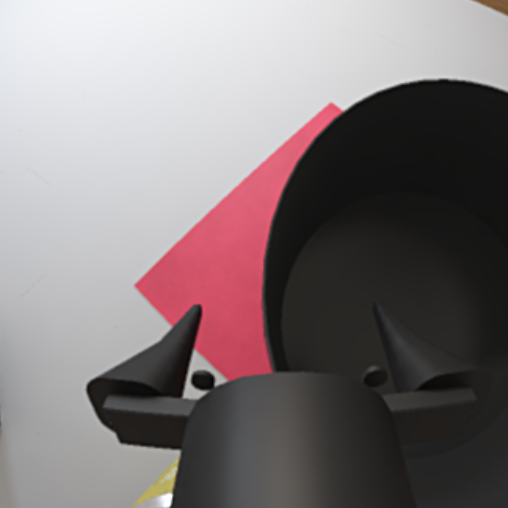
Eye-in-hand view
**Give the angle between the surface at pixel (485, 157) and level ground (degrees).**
84

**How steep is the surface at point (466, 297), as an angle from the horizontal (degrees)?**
0

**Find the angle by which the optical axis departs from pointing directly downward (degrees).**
16

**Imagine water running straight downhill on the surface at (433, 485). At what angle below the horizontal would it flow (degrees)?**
81

